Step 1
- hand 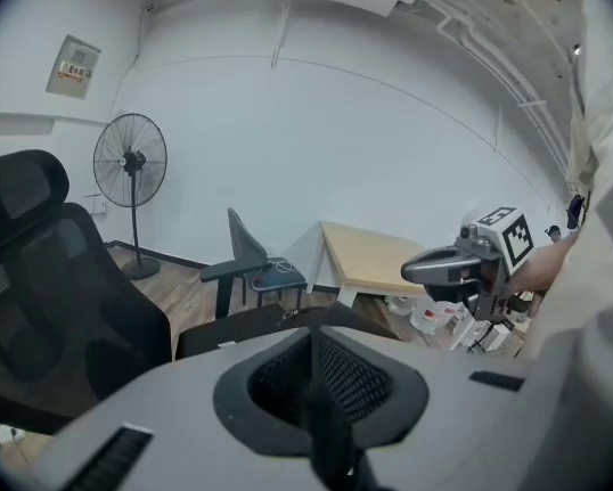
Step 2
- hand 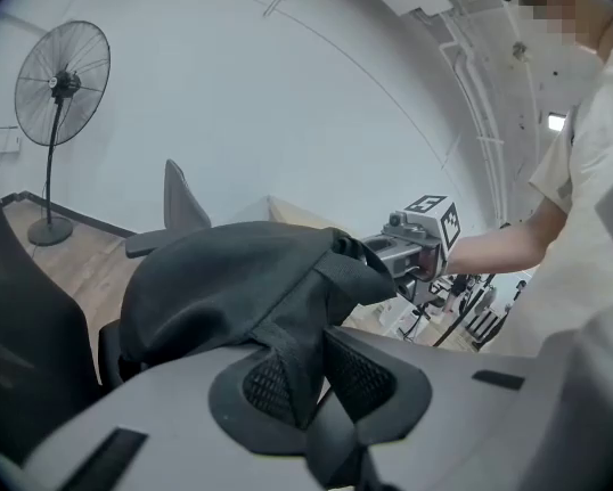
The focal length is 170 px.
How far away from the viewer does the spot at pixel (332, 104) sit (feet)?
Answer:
3.7 ft
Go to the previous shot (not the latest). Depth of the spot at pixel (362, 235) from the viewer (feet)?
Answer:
4.2 ft
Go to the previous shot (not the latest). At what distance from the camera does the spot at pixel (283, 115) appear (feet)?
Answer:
3.9 ft
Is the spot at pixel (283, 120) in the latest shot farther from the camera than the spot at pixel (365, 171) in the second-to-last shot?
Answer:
no
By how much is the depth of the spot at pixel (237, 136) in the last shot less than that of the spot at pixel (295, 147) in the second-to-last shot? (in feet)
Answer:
0.8 ft
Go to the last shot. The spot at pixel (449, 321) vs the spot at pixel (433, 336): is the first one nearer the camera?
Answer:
no
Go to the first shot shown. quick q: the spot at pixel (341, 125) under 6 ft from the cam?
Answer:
yes
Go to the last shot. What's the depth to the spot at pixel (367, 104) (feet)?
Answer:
3.9 ft
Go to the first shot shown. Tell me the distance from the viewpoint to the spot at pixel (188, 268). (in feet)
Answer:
5.4 ft
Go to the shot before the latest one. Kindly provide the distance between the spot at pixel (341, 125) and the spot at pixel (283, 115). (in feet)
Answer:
1.6 ft
